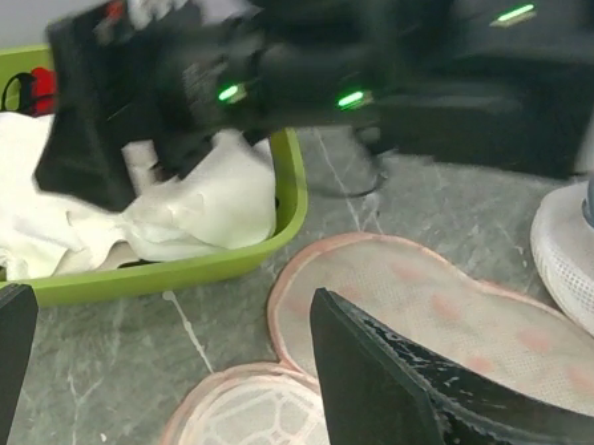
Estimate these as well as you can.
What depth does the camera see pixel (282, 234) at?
Approx. 466mm.
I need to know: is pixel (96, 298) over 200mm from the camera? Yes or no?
Yes.
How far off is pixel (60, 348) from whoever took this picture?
Approx. 458mm.
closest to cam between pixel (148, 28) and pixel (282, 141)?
Pixel (148, 28).
